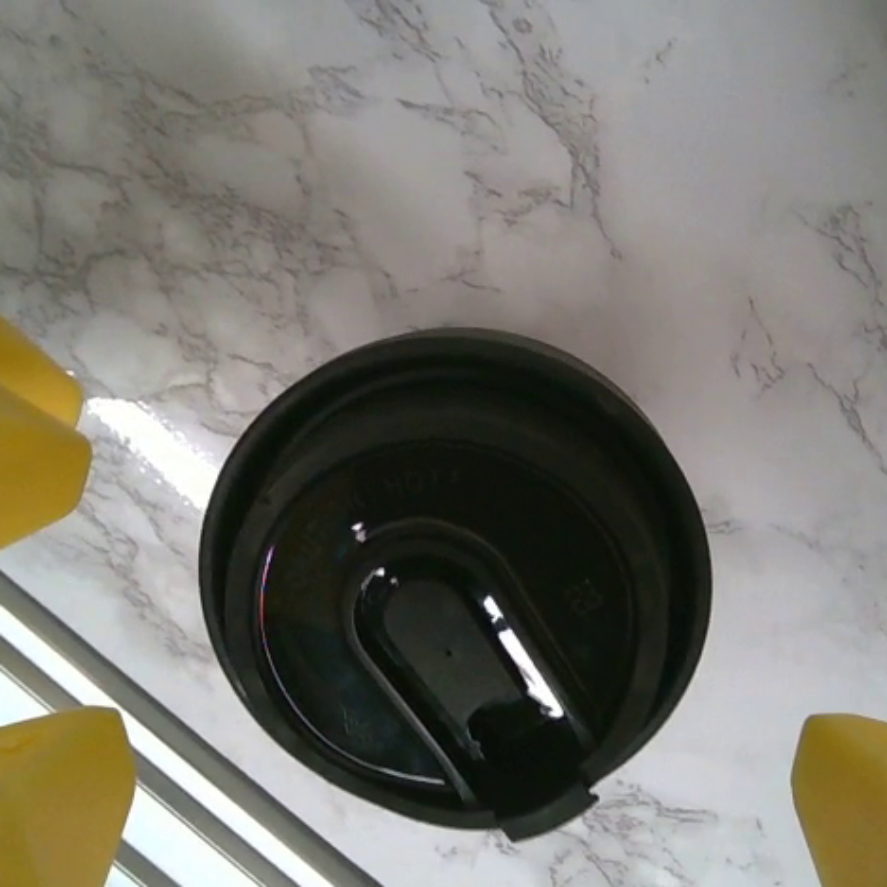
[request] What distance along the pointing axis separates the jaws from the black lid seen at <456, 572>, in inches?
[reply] 1.0 in
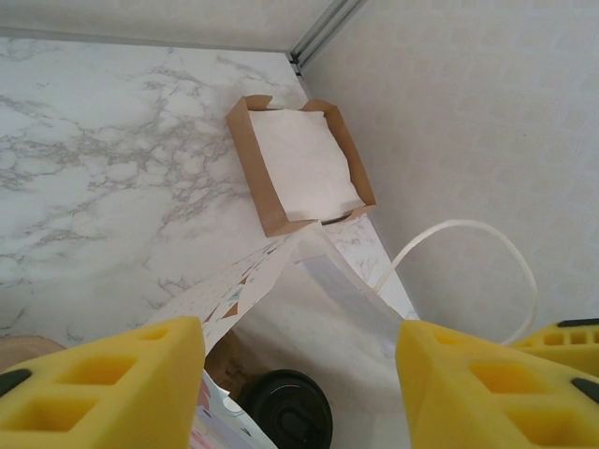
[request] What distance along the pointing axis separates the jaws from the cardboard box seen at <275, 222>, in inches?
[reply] 15.0 in
